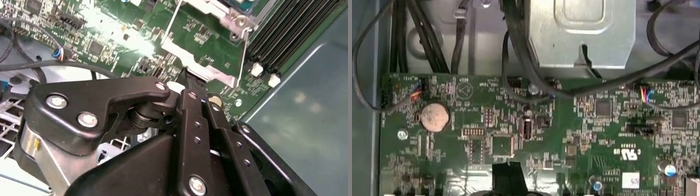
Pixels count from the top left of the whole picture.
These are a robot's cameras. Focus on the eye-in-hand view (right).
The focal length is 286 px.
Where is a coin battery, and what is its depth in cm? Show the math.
Position in the image: (433, 116)
Edge pixels: (425, 128), (442, 105)
Size in the image = sqrt((442 - 425)^2 + (128 - 105)^2) = 29 px
Real size ≈ 2.0 cm
Distance = focal length * real size / size in the image = 286 * 2.0 / 29 = 19.7 cm
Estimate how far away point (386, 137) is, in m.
0.21
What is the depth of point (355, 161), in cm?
17.4
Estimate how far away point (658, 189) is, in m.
0.21
